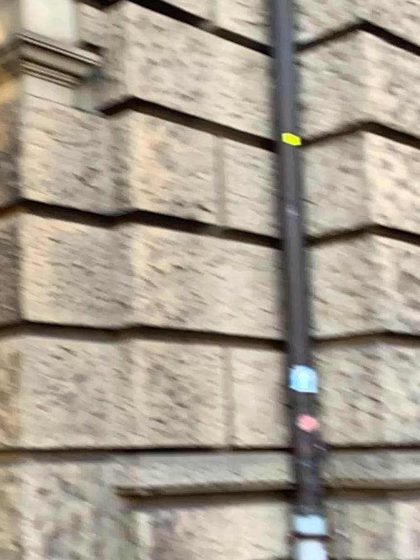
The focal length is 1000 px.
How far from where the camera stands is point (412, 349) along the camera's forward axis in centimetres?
475

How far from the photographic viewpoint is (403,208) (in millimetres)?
4849

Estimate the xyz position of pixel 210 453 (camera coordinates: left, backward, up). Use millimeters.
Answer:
(0, -4409, -762)

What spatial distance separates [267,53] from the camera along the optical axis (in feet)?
16.4

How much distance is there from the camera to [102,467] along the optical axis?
407 centimetres

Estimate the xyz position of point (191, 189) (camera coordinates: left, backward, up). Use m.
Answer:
(0.09, -4.57, 0.41)

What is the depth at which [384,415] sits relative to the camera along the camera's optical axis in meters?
4.61

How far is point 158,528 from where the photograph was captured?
165 inches

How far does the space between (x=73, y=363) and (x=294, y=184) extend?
152 centimetres

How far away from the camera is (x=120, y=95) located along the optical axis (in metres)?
4.41

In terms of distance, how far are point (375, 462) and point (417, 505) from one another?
270 millimetres

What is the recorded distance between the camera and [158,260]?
441 cm

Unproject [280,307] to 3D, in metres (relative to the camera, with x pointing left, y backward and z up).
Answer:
(-0.34, -4.82, -0.13)

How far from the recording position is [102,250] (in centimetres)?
425
